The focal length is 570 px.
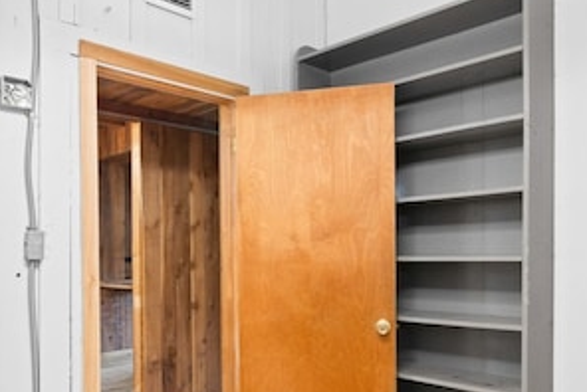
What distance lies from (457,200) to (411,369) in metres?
0.82

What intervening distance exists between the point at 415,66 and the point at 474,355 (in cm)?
144

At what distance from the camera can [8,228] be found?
75.8 inches

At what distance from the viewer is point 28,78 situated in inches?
80.3

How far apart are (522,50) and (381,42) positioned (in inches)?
30.2

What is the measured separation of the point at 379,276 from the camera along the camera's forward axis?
2.52m

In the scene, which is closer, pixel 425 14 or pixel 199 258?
pixel 425 14

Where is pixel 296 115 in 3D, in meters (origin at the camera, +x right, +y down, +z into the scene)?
(0.00, -0.36, 2.71)

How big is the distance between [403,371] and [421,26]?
158 centimetres

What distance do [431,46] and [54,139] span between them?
72.1 inches

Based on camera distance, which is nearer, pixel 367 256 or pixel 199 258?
pixel 367 256

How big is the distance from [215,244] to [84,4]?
2.59m

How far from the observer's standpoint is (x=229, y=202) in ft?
9.66

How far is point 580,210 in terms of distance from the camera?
2.37m

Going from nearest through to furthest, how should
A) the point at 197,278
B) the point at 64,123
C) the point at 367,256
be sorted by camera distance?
1. the point at 64,123
2. the point at 367,256
3. the point at 197,278

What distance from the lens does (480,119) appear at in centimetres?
270

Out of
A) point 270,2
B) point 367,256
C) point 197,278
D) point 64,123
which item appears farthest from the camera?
point 197,278

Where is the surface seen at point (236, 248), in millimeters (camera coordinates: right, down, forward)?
(-286, 271, 2780)

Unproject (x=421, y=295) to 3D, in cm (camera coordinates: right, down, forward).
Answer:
(62, 51, 281)

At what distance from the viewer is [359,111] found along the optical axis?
263cm

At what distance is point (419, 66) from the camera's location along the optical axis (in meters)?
2.96

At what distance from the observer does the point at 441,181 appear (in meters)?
2.81
